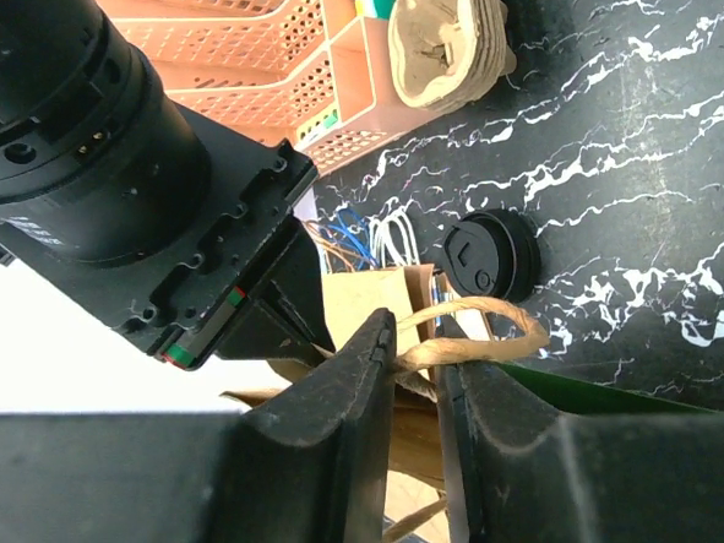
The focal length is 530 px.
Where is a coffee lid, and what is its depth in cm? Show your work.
Pixel: (490, 255)
Edge pixels: (441, 245), (541, 260)
Size in pixels = √((541 − 441)² + (260 − 245)²) = 101 px
Physical size ≈ 9.2 cm
Depth = focal length × physical size / size in pixels = 530 × 9.2 / 101 = 48.3 cm
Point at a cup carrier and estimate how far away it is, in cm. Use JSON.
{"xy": [445, 28], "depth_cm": 46.9}
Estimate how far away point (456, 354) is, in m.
0.105
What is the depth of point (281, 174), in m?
0.175
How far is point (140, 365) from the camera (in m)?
0.608
